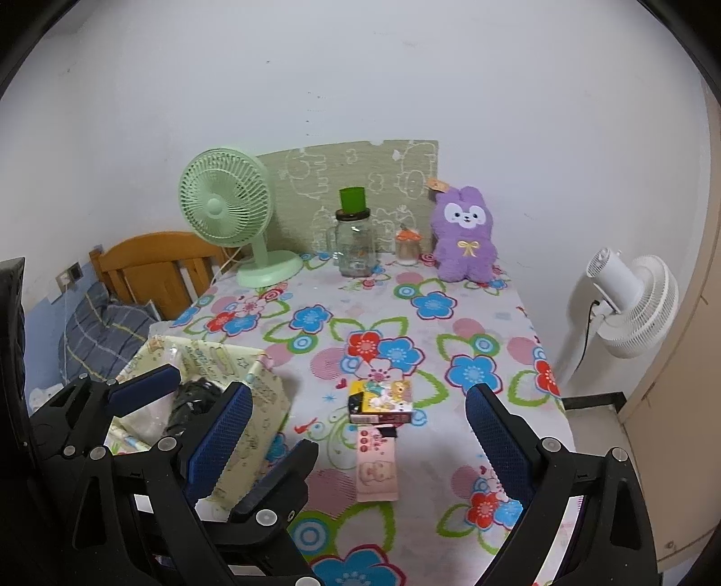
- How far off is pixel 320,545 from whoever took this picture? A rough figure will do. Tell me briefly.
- Somewhere near 7 in.
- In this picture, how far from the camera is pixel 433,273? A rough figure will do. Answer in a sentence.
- The camera is 23 in from pixel 433,273.
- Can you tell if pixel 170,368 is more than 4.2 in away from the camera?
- yes
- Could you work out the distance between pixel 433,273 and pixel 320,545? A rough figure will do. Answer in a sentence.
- They're about 21 in apart.
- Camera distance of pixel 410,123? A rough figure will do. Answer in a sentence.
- Its depth is about 20 in.
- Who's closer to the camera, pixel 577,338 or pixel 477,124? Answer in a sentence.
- Pixel 477,124 is closer.
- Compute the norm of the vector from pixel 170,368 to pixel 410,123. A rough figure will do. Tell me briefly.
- Close to 25 in.
